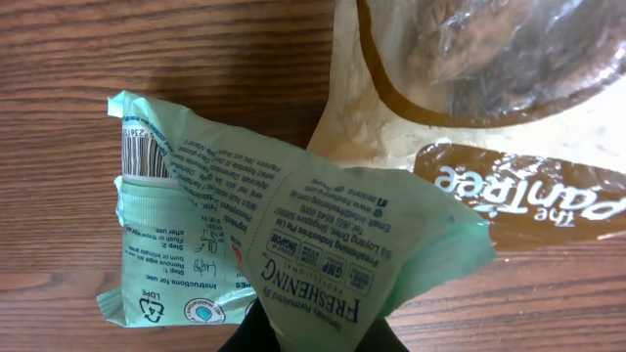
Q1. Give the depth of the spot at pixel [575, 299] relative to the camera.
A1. It's roughly 16.8 cm from the lens.

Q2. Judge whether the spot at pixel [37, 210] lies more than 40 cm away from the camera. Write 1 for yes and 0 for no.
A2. 0

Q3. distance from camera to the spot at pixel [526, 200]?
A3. The camera is 9.9 cm from the spot at pixel [526, 200].

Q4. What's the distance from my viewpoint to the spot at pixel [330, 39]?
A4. It's about 12.0 cm away.

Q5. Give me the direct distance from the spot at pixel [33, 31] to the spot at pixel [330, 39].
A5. Straight line: 12.2 cm.

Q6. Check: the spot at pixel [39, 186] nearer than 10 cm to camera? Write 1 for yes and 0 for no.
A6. 0

